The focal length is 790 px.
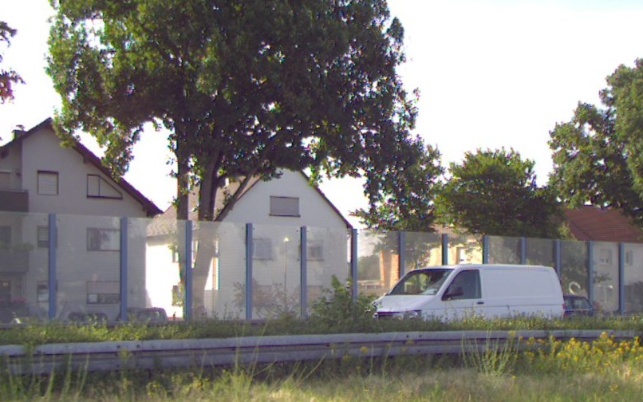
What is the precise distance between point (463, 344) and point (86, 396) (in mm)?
5853

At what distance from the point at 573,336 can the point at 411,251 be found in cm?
2216

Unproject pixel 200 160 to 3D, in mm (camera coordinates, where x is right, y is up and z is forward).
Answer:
(-4270, 1340, 27867)

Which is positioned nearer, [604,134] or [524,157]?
[524,157]

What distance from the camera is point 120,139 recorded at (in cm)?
2691

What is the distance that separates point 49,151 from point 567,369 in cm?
3602

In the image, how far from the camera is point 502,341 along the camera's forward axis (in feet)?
37.2

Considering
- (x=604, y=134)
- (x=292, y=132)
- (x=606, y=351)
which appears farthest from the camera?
(x=604, y=134)

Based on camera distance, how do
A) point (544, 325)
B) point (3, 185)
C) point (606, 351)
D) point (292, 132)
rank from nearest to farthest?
point (606, 351) → point (544, 325) → point (292, 132) → point (3, 185)

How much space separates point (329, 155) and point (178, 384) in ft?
88.2

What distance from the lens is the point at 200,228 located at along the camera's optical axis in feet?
77.0

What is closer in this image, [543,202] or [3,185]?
[543,202]

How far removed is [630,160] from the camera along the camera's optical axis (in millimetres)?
39853

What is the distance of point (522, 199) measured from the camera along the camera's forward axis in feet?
112

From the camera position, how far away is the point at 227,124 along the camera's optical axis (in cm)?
2839

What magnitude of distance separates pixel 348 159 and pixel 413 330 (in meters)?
21.7

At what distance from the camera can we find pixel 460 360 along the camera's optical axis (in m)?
10.6

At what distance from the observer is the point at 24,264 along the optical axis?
4009cm

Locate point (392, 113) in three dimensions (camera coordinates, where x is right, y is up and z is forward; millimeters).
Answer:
(2490, 2883, 27907)

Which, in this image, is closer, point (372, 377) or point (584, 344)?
point (372, 377)

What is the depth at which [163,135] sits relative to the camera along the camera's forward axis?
29.1 metres

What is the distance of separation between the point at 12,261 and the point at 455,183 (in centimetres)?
2206

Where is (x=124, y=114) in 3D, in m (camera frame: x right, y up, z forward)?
(-6.72, 2.80, 26.98)
